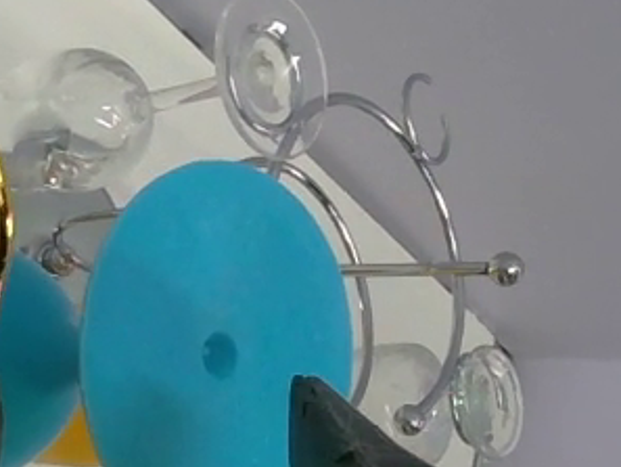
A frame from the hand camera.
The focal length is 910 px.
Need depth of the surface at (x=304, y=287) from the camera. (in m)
0.188
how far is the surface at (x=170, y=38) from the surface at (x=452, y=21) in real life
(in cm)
20.0
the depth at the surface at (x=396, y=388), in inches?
18.1
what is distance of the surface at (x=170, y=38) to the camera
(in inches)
26.3
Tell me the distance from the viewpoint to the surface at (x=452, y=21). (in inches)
24.5
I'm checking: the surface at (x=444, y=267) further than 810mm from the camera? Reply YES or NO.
NO
